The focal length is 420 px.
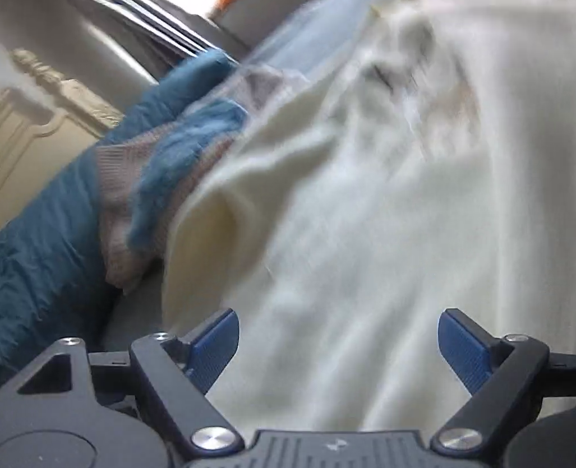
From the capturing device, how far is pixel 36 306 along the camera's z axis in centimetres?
82.2

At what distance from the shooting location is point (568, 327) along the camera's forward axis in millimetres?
155

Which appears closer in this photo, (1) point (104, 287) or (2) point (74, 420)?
(2) point (74, 420)

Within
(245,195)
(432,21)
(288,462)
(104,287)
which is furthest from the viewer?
(104,287)

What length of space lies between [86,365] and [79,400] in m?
0.016

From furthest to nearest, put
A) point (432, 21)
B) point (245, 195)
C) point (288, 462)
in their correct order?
1. point (245, 195)
2. point (432, 21)
3. point (288, 462)

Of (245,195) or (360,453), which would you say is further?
(245,195)

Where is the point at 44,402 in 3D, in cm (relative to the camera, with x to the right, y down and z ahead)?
(-4.6, 3.1, 6.4)

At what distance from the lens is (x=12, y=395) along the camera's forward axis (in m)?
0.064

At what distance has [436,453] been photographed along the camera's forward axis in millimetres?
55

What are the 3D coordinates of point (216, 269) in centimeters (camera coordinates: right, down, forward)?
(-9.2, 4.5, 53.1)

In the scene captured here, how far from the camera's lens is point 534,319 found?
0.168 meters

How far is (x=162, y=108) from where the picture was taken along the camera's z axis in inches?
42.11

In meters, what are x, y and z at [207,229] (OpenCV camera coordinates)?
(-0.104, -0.006, 0.533)

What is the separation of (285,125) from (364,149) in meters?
0.207

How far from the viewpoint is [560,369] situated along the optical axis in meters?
0.078

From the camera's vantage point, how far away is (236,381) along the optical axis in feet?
1.179

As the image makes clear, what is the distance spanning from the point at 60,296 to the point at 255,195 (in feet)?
1.991

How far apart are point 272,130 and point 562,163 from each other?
0.434 meters

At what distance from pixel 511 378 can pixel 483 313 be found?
137mm

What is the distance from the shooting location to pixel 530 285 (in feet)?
0.588

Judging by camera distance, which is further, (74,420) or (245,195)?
(245,195)

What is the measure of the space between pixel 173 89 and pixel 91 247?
0.501 meters
